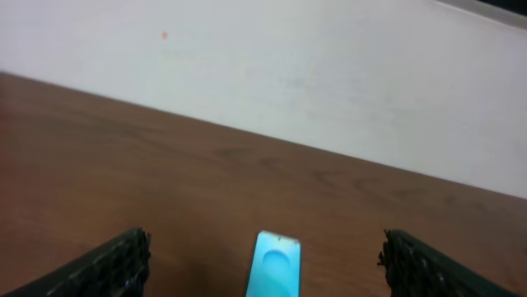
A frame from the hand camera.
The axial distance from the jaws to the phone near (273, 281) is 16.4 centimeters.
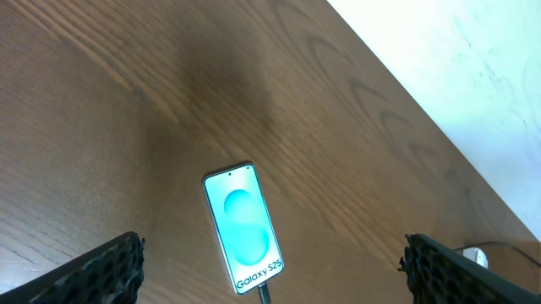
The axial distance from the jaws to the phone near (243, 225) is 19.1 centimeters.
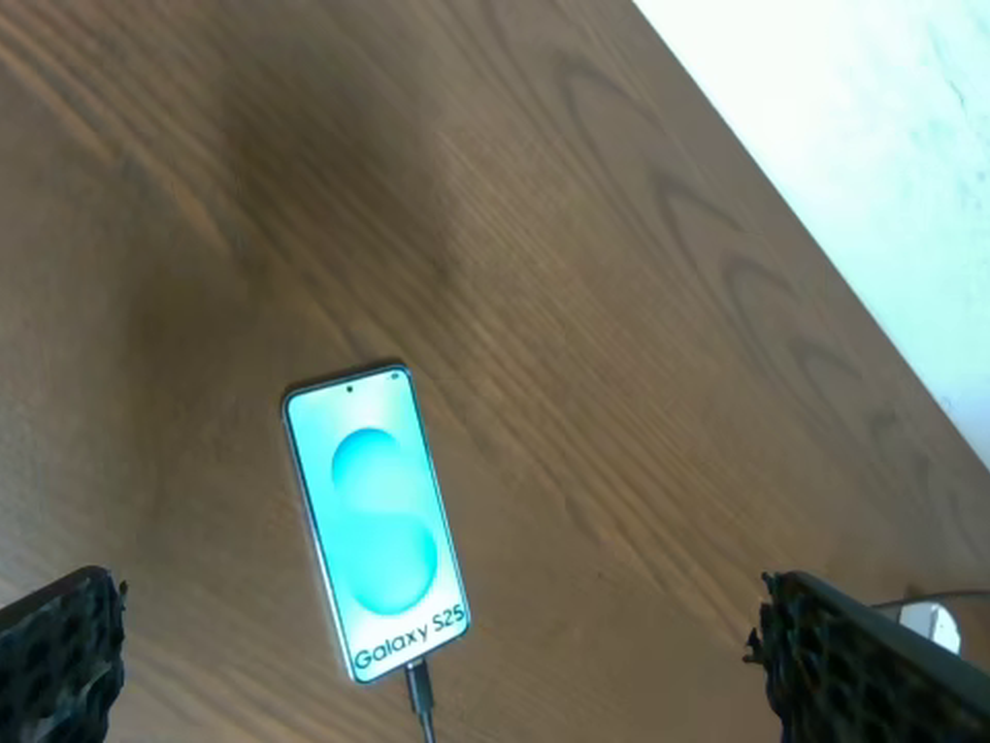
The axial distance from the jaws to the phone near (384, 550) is 19.0 centimeters.
